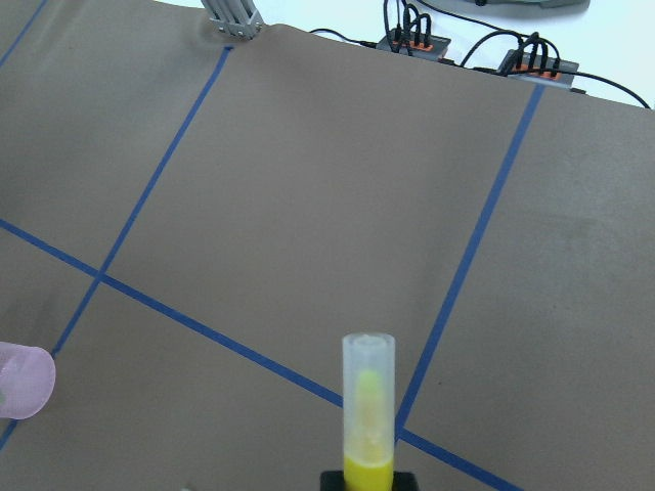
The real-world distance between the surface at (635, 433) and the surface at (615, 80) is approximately 0.441 meters.
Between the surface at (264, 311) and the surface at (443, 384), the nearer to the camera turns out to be the surface at (443, 384).
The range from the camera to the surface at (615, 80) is 0.607 meters.
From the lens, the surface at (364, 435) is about 0.150 meters away.
